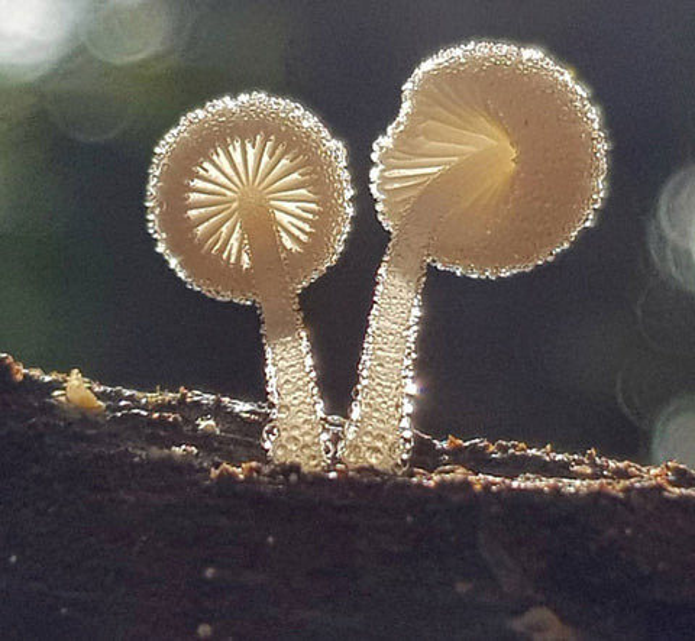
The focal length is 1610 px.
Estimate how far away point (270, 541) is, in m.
0.04
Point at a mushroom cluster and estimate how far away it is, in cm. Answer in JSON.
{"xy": [435, 203], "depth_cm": 5.0}
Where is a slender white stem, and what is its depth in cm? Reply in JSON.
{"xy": [284, 346], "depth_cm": 4.9}
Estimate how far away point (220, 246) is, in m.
0.05
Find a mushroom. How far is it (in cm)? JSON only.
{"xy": [469, 204], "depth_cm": 5.1}
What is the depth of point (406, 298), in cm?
4.9
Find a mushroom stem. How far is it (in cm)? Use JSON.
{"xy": [404, 300], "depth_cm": 4.9}
